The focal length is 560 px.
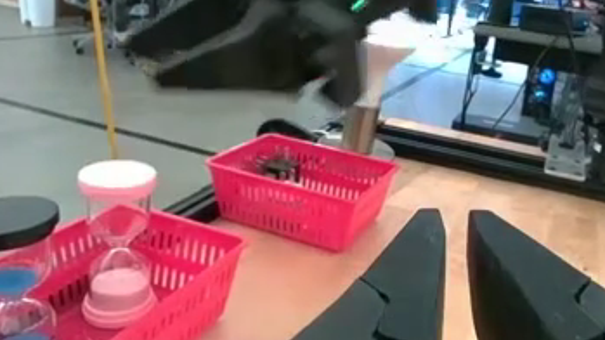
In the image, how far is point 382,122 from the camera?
2.695 ft

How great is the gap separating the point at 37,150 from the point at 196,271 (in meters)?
2.757

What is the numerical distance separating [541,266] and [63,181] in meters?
2.705

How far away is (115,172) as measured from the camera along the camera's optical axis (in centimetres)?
37.7

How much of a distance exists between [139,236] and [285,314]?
0.389 feet

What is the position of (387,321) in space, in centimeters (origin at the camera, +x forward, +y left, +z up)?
(6.5, -1.0, -1.7)

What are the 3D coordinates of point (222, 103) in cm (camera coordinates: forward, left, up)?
(390.8, 51.6, 45.5)

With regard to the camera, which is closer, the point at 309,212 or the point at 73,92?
the point at 309,212

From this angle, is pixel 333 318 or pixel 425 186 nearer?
pixel 333 318

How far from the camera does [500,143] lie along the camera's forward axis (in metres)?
0.785

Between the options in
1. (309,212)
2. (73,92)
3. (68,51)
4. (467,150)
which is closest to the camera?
(309,212)

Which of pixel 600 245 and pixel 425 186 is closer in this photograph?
pixel 600 245

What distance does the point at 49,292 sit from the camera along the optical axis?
38.9 centimetres

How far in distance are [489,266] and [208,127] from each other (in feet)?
11.099

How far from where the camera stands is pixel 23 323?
0.331 meters

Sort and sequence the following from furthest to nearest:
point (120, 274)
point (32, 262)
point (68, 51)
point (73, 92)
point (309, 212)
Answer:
point (68, 51), point (73, 92), point (309, 212), point (120, 274), point (32, 262)

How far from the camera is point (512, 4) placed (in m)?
1.102

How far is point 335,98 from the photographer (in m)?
0.314

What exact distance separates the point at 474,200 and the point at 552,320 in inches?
22.91

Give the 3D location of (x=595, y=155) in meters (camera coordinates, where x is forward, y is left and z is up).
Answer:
(0.652, -0.365, 0.017)

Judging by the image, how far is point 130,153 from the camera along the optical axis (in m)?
2.949

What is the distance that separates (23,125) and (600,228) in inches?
125.30

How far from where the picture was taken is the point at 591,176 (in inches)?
25.84
